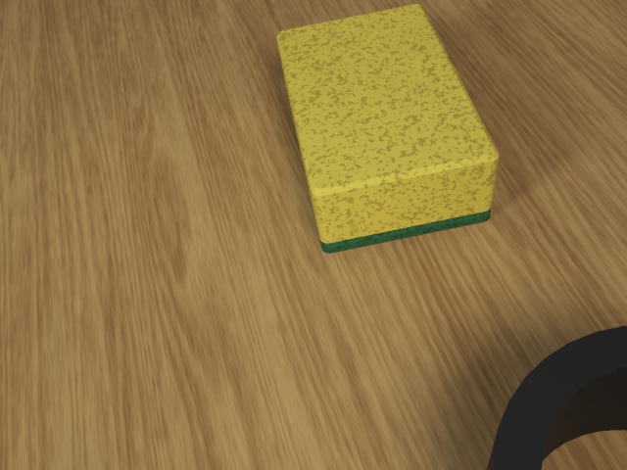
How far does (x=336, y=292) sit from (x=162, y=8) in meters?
0.26

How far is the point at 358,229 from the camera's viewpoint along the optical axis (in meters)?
0.26

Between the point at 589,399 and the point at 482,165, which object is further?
the point at 482,165

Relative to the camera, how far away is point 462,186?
254 mm

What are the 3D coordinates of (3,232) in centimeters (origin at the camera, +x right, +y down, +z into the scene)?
(-14.8, -0.1, 30.5)

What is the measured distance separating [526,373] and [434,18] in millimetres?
229

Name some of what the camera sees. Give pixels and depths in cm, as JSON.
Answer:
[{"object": "sponge", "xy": [385, 129], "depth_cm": 26.1}]

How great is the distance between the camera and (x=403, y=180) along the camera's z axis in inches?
9.67

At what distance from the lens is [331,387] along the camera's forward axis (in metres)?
0.23

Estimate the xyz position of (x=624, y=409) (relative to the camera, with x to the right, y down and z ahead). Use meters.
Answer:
(0.098, 0.055, 0.200)

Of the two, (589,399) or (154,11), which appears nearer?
(589,399)

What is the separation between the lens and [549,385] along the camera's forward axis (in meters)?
0.18

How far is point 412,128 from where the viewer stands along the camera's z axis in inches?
10.20

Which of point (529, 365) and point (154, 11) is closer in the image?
point (529, 365)

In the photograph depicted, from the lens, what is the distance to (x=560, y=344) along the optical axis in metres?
0.23

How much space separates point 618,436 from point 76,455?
7.40 inches

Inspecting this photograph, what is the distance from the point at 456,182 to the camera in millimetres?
251
